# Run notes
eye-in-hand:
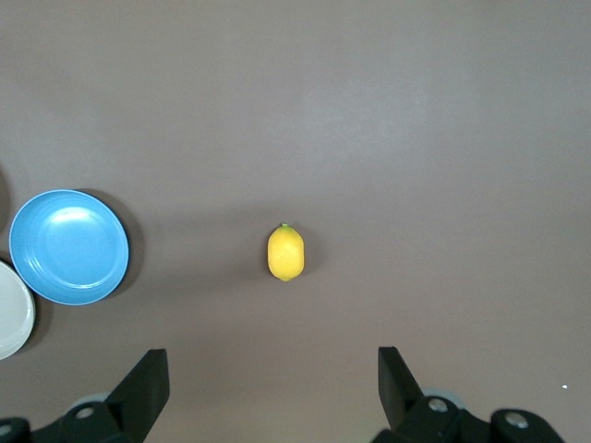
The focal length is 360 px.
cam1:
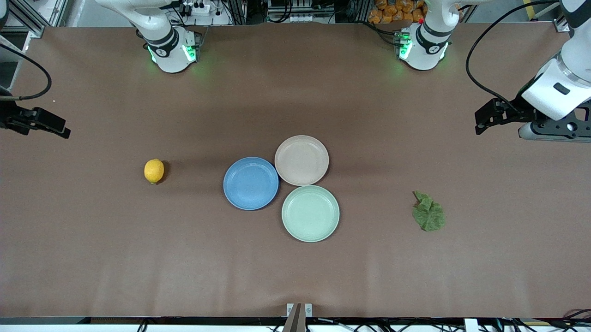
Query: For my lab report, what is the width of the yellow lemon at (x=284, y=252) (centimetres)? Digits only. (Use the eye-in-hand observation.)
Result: 6
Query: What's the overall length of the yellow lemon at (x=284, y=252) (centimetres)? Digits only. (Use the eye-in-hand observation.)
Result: 9
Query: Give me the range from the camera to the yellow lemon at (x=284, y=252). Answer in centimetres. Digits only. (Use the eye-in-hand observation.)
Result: 56
